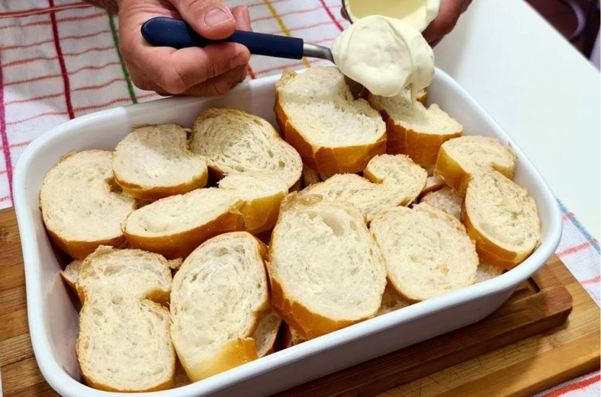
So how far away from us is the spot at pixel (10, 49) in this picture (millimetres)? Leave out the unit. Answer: 660
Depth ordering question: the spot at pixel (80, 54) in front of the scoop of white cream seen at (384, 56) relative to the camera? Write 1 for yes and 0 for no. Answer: 0
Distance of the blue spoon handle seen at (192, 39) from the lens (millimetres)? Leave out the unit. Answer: 495
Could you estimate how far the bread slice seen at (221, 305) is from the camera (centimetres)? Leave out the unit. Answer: 43.7
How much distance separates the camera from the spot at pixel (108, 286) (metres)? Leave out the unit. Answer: 0.447
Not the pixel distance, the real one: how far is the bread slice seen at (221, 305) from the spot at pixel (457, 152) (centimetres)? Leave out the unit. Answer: 17.5
